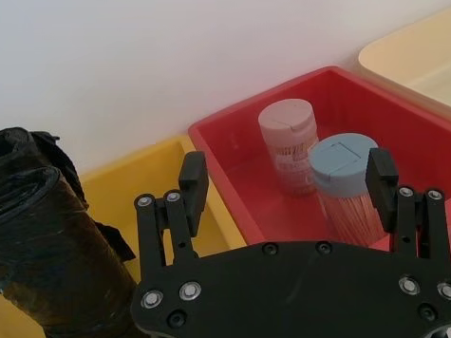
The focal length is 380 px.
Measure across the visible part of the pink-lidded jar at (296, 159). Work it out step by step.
Real size ≈ 9.4 cm
Edges: (282, 101), (305, 193)
Size in the image = √((305 - 282)² + (193 - 101)²) = 95 px
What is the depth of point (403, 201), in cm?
14.8
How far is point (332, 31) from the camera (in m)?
0.44
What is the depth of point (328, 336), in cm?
9.4
